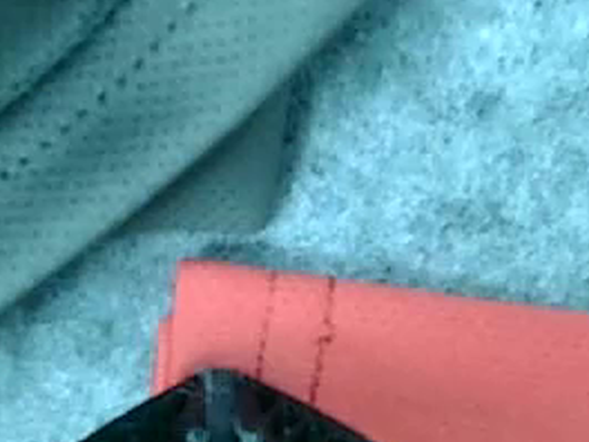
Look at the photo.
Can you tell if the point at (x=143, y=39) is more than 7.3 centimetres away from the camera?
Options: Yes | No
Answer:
Yes
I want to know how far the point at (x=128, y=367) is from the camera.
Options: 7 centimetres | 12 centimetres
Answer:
12 centimetres
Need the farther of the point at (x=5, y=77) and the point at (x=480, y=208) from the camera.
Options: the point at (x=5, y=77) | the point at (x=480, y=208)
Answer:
the point at (x=480, y=208)
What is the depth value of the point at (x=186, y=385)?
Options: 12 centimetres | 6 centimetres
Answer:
12 centimetres
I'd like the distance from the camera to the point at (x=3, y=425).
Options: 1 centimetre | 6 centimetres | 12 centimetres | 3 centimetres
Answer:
12 centimetres
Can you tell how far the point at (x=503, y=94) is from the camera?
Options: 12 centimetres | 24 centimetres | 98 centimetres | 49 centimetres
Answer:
12 centimetres
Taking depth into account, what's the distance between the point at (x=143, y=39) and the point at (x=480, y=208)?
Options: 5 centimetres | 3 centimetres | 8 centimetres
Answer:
5 centimetres
